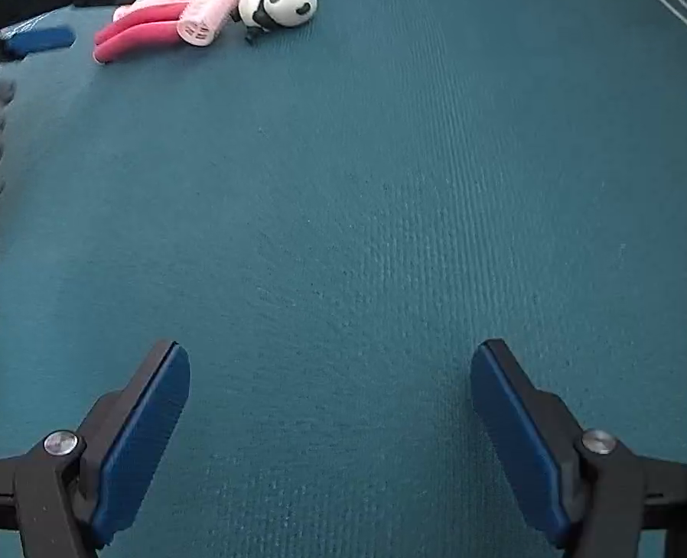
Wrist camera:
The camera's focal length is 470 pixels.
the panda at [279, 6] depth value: 23.9cm
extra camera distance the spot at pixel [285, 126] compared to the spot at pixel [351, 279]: 5.0cm
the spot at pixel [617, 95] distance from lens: 16.9cm
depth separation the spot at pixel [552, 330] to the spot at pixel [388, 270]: 2.5cm
